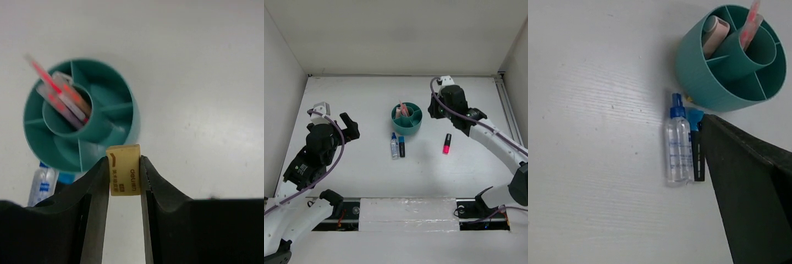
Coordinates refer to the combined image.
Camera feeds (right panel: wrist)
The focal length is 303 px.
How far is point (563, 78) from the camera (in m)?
0.419
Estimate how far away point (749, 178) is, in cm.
9.5
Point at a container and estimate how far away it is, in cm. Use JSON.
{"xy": [712, 95], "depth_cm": 41.3}
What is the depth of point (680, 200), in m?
0.425
